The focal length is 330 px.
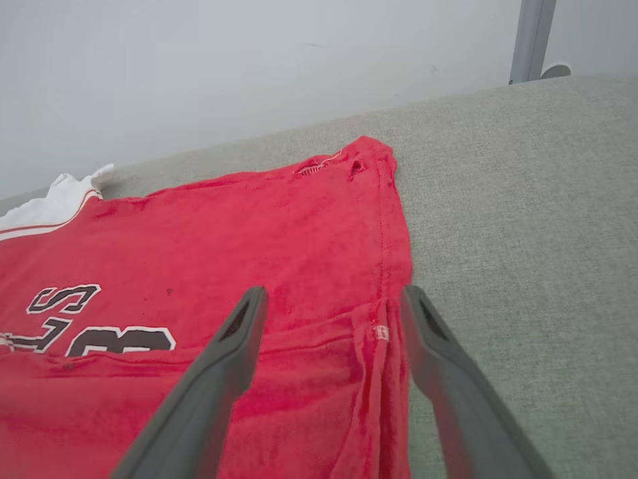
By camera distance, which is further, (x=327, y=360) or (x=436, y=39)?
(x=436, y=39)

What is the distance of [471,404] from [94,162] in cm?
68.9

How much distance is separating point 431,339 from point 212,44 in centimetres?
48.2

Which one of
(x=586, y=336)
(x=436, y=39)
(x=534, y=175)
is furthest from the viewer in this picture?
(x=436, y=39)

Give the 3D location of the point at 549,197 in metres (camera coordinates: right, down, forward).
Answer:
(0.148, -0.027, 0.207)

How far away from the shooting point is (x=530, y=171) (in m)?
0.225

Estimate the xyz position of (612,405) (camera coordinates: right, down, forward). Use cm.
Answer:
(12.7, 7.2, 13.6)

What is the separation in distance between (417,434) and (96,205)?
1.096 feet

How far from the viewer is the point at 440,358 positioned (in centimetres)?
7.8

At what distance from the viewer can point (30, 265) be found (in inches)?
11.54

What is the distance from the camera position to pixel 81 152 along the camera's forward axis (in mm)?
565

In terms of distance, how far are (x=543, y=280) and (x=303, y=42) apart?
1.335 ft

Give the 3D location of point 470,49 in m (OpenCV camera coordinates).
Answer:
(0.204, -0.256, 0.434)

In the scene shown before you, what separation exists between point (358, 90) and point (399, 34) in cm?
8.9

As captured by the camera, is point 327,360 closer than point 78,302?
Yes

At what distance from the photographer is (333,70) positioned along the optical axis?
0.460m

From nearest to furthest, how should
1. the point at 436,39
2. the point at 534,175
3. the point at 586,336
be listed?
1. the point at 586,336
2. the point at 534,175
3. the point at 436,39

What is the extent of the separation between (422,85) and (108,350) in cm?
48.6

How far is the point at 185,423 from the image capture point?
63 millimetres

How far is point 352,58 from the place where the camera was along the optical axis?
1.466 ft

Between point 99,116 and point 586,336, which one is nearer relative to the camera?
point 586,336

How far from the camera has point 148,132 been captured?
0.535 meters

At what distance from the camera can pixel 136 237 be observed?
0.907 feet
